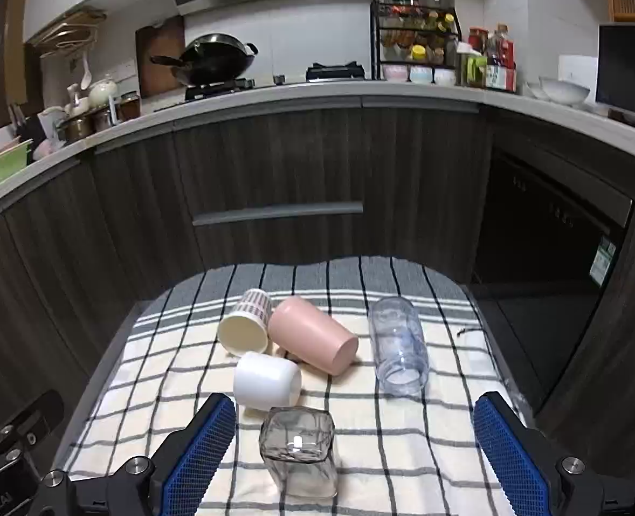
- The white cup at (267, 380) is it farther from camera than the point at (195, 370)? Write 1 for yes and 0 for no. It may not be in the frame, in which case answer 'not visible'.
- 0
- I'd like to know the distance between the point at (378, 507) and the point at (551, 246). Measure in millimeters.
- 655 mm.
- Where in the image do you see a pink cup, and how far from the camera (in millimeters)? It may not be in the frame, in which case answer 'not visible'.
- (315, 335), 404 mm
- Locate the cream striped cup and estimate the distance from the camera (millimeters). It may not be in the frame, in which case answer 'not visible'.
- (244, 329), 438 mm
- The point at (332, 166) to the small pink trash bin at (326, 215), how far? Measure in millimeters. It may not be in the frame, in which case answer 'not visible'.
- not visible
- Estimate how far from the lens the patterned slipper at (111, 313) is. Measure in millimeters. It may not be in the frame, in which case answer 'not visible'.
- not visible
